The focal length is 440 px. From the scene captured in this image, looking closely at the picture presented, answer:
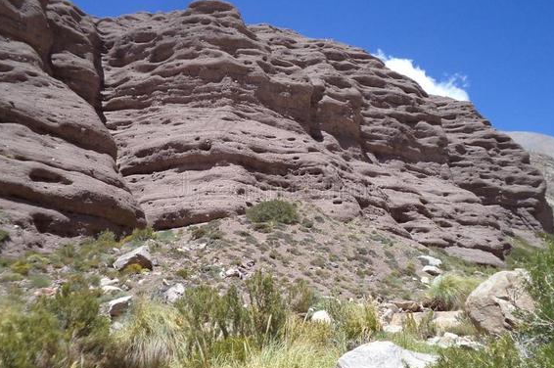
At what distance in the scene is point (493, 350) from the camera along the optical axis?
4.26 meters

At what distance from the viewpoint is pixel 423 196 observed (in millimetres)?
37418

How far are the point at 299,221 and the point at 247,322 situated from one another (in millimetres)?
15934

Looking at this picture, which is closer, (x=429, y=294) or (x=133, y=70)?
(x=429, y=294)

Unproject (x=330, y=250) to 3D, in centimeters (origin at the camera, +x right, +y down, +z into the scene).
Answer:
(258, 319, 2110)

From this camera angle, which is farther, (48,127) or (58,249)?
(48,127)

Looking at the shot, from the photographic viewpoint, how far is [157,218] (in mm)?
22623

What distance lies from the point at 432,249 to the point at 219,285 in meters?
19.4

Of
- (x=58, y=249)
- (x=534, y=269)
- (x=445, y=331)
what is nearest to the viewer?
(x=534, y=269)

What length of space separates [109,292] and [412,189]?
29071mm

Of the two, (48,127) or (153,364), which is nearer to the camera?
(153,364)

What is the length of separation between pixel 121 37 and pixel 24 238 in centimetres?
2695

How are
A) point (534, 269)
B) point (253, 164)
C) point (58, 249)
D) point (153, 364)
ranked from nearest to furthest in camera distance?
point (534, 269) → point (153, 364) → point (58, 249) → point (253, 164)

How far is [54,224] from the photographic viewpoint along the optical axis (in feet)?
59.6

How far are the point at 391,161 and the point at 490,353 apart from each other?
37979mm

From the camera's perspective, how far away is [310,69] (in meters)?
42.7

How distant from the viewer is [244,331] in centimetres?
706

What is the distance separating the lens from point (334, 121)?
1492 inches

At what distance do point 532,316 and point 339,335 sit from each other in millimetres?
3211

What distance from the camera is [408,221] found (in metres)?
33.3

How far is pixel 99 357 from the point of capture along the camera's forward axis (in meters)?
6.75

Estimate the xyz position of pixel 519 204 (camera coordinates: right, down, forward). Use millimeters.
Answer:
(26408, 2183, 47520)

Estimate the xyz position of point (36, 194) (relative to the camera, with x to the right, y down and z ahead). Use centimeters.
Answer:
(-1012, 43, 1842)
